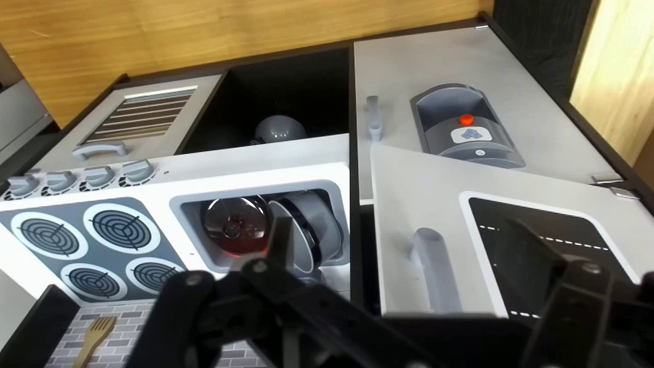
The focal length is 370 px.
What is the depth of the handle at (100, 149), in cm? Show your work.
Real span ≈ 9.8 cm
Edge pixels: (72, 153), (126, 146)
Span in the image = √((126 - 72)² + (153 - 146)²) = 54 px
Distance from the camera = focal length · real span / span in the image = 370 · 9.8 / 54 = 67.1 cm
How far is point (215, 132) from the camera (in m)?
0.768
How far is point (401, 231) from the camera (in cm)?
28.5
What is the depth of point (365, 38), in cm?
90.8
